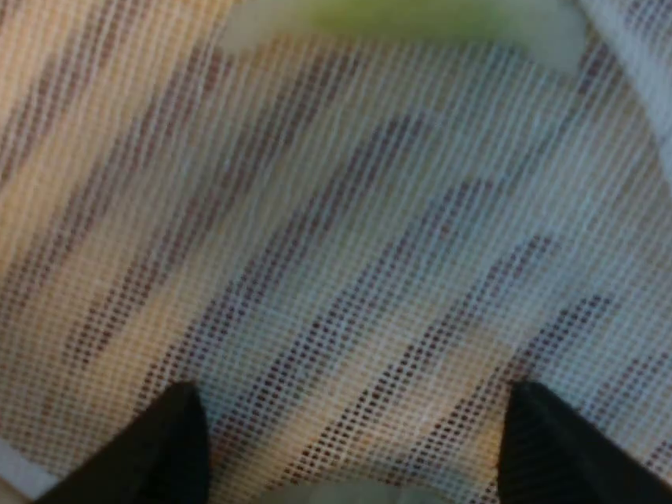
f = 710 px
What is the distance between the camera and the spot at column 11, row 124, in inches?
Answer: 4.1
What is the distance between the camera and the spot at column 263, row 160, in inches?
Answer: 4.2
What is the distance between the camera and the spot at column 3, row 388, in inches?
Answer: 4.5
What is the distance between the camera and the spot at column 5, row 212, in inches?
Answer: 4.2
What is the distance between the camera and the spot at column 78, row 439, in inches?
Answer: 4.6
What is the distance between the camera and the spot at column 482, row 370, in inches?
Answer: 4.5
